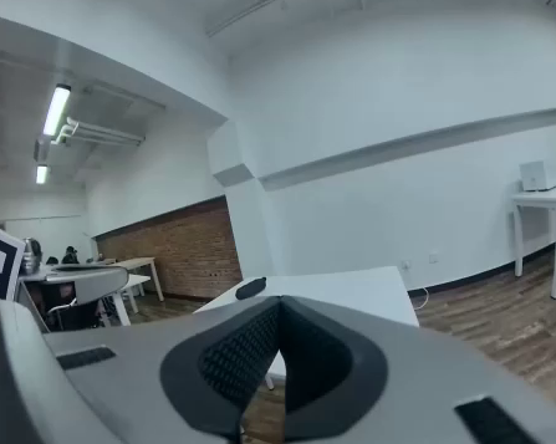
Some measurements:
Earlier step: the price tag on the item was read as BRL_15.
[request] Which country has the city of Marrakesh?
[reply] Morocco
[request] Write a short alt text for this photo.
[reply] Wide-angle gripper view of a white-walled office
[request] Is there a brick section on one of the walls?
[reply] Yes, part of a wall on the left is brick.
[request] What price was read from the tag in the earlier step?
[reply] BRL_15 (15 Brazilian reais)
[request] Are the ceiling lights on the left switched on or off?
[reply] The ceiling lights are switched on.
[request] What's the camera depth reading for point 163,162? Tell me briefly.
[reply] Estimated at 221 cm.
